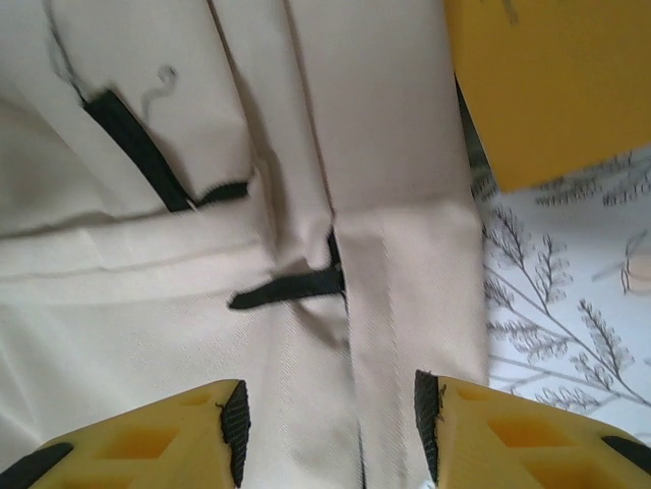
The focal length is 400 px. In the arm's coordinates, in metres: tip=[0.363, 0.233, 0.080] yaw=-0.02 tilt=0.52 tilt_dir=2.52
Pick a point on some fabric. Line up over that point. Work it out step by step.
Fabric: at (319, 102)
Where the gripper would land: (397, 321)
Offset right in the picture ≈ -0.022 m
Offset up in the picture ≈ 0.075 m
Picture right, in the arm's axes = (cos(yaw), sin(yaw)) = (cos(-0.02), sin(-0.02)) = (1.000, -0.020)
Picture up, in the arm's axes = (-sin(yaw), cos(yaw)) = (0.020, 1.000)
Move = offset right · picture right + offset up · picture up = -0.022 · (1.000, -0.020) + 0.075 · (0.020, 1.000) = (-0.020, 0.075) m
Target = tip + move = (0.363, 0.233) + (-0.020, 0.075) = (0.343, 0.308) m
Length of the move = √((-0.020)² + 0.075²) = 0.078 m
Lined up already (within 0.02 m)? 0.078 ≥ 0.02, so no
